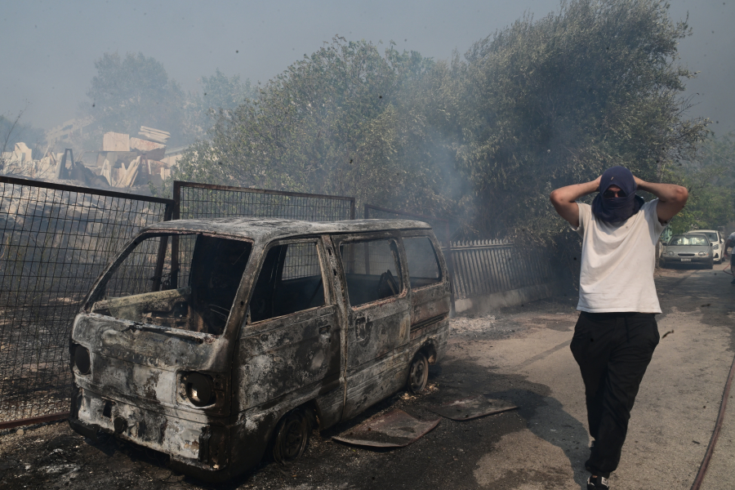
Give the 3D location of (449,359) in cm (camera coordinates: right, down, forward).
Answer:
(118, 164, 685)

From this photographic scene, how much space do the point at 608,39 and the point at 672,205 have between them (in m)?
12.0

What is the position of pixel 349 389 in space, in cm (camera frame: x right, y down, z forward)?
(-15, 120, 396)

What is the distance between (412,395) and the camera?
5.16 meters

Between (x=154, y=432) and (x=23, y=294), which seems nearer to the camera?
(x=154, y=432)

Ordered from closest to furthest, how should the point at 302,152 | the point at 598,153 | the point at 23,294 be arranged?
the point at 23,294 < the point at 598,153 < the point at 302,152

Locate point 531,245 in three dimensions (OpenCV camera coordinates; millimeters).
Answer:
(4423, 11, 12914)

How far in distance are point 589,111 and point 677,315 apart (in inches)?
231

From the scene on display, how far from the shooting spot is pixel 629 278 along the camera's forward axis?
10.3ft

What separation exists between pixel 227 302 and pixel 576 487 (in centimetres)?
306

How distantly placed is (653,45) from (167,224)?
14.2 m

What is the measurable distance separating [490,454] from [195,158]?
25359 mm

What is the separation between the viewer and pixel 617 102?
1284cm

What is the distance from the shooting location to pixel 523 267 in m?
12.6

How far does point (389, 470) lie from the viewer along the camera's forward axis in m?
3.57

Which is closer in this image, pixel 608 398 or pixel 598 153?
pixel 608 398

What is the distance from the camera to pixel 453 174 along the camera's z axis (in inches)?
551

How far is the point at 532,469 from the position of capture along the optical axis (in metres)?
3.62

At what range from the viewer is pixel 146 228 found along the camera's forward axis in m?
3.86

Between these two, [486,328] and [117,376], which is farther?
[486,328]

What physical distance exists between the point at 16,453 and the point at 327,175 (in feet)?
59.9

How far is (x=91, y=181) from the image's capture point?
2870 cm

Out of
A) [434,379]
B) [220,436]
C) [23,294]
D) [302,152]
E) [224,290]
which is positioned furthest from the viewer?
[302,152]
